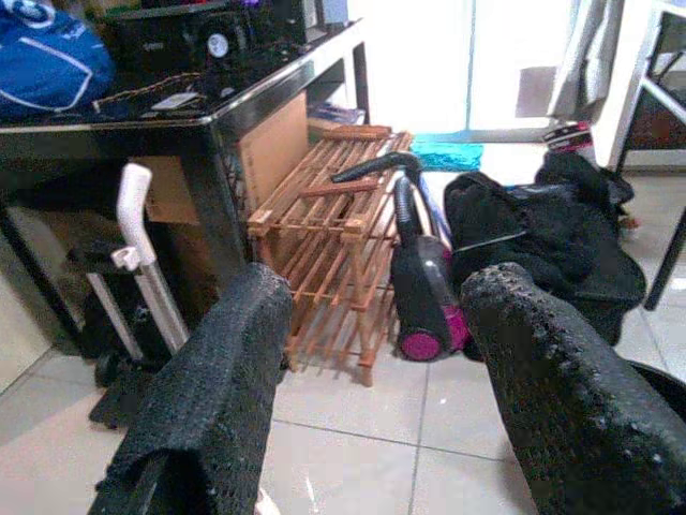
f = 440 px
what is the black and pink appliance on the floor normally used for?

it's a vacuum cleaner, used for sucking up dust and dirt from floors.

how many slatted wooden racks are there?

there is one slatted wooden rack.

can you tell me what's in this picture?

a cluttered room with a tiled floor, showing a dark table, a slatted wooden rack, a vacuum cleaner and a pile of black bags or fabric, with two dark gripper fingers in front.

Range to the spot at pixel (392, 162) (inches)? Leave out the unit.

39.4

